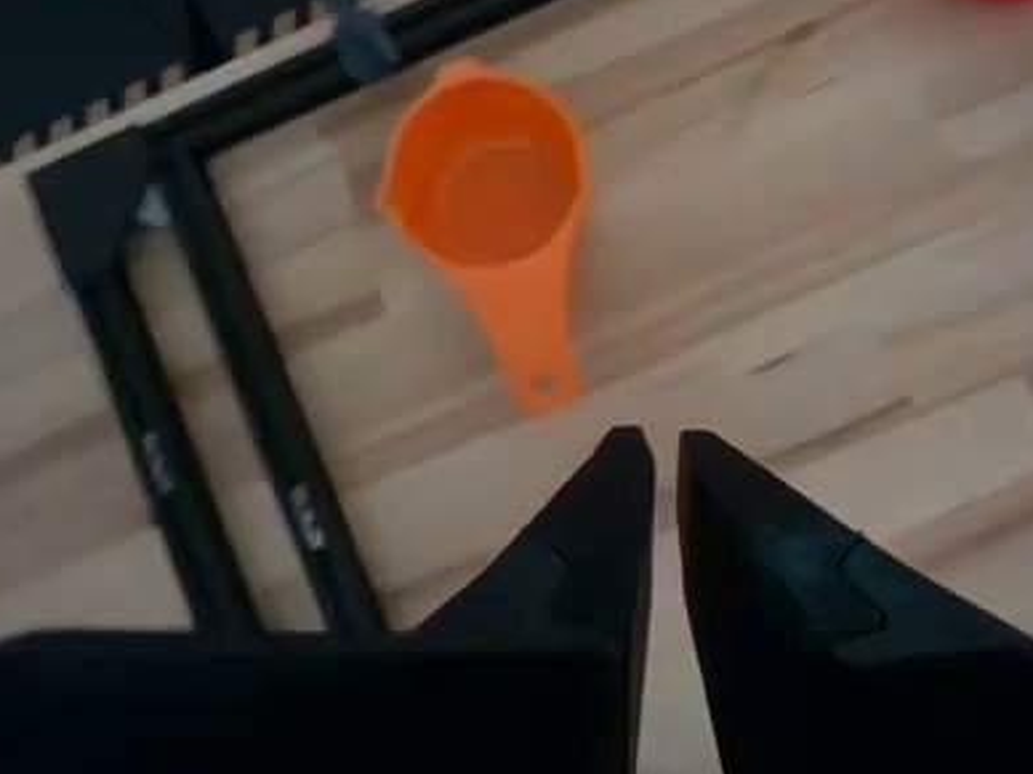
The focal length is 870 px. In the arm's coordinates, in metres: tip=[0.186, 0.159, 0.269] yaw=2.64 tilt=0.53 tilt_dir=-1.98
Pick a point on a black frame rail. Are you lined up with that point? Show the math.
Black frame rail: at (94, 187)
Where the gripper would land: (657, 483)
Error right in the image ~ -0.259 m
Error up in the image ~ 0.134 m
Image right, in the arm's axes = (cos(yaw), sin(yaw)) = (cos(2.64), sin(2.64)) = (-0.877, 0.481)
Image up, in the arm's axes = (-sin(yaw), cos(yaw)) = (-0.481, -0.877)
Move = error right * image right + error up * image up = -0.259 * (-0.877, 0.481) + 0.134 * (-0.481, -0.877) = (0.163, -0.242) m
New position = tip + move = (0.186, 0.159) + (0.163, -0.242) = (0.349, -0.083) m
Length of the move = sqrt(0.163**2 + (-0.242)**2) = 0.292 m
Lined up (within 0.02 m)? 0.292 >= 0.02, so no
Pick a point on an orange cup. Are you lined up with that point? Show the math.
Orange cup: at (483, 184)
Where the gripper would land: (657, 483)
Error right in the image ~ -0.080 m
Error up in the image ~ 0.138 m
Image right, in the arm's axes = (cos(yaw), sin(yaw)) = (cos(2.64), sin(2.64)) = (-0.877, 0.481)
Image up, in the arm's axes = (-sin(yaw), cos(yaw)) = (-0.481, -0.877)
Move = error right * image right + error up * image up = -0.080 * (-0.877, 0.481) + 0.138 * (-0.481, -0.877) = (0.004, -0.160) m
New position = tip + move = (0.186, 0.159) + (0.004, -0.160) = (0.190, -0.001) m
Length of the move = sqrt(0.004**2 + (-0.160)**2) = 0.160 m
Lined up (within 0.02 m)? 0.160 >= 0.02, so no
